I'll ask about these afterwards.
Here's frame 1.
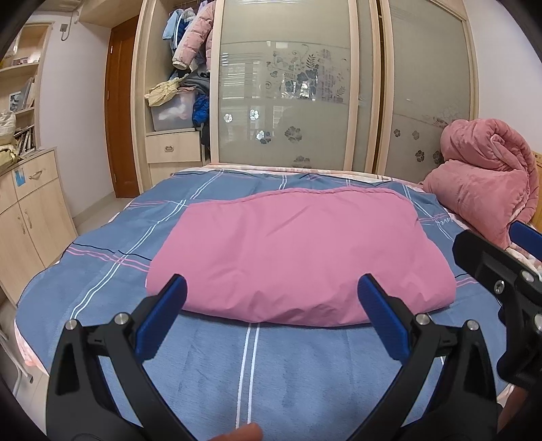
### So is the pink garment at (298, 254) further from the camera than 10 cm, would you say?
Yes.

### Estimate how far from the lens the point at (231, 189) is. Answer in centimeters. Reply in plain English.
I'd say 75.9 cm.

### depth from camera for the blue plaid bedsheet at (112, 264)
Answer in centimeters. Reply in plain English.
33.4 cm, roughly.

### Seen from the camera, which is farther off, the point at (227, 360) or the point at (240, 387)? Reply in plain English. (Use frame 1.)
It would be the point at (227, 360).

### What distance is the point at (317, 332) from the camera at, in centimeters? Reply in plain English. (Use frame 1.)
It's about 25.3 cm away.

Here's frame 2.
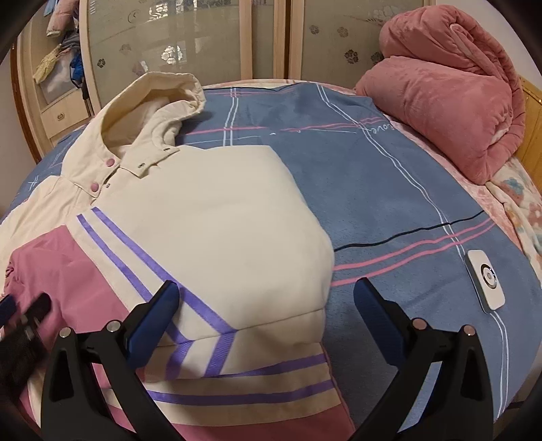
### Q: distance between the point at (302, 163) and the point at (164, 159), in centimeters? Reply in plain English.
approx 20.5 cm

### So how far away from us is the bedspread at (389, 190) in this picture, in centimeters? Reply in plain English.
26.4 cm, roughly.

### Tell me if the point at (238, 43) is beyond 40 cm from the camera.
Yes.

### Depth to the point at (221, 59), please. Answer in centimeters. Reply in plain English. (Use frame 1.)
86.0 cm or so.

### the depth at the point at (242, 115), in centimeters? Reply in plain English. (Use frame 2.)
It's 46.2 cm away.

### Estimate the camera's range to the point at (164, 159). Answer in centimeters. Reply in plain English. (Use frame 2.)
Somewhere near 26.4 cm.

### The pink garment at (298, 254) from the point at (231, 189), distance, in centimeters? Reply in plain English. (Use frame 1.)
Close to 52.8 cm.

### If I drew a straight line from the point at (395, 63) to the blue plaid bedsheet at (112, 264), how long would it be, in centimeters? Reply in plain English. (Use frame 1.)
They're about 149.4 cm apart.

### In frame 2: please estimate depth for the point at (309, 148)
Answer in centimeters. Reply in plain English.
34.4 cm from the camera.

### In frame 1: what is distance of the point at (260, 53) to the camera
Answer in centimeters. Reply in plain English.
Roughly 83.9 cm.

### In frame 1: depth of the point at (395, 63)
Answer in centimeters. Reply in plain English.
About 78.0 cm.

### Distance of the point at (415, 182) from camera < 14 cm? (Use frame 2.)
No.

